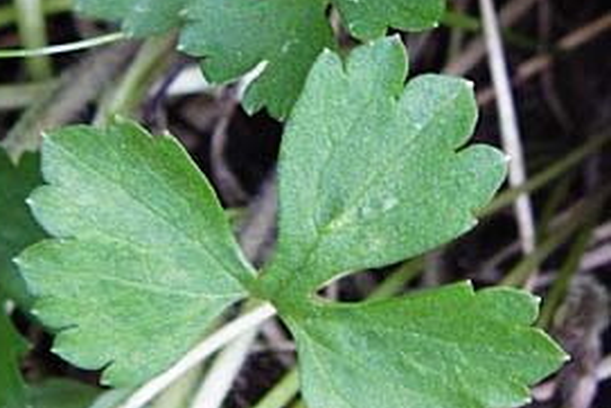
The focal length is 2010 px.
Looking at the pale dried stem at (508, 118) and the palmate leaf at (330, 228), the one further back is the pale dried stem.
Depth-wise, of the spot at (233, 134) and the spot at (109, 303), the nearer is the spot at (109, 303).
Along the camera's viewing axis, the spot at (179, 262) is 0.163 meters out.
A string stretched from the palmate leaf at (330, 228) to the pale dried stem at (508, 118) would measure 0.036 meters.
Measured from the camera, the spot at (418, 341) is 0.158 meters away.
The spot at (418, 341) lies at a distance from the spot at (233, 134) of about 0.048 meters.
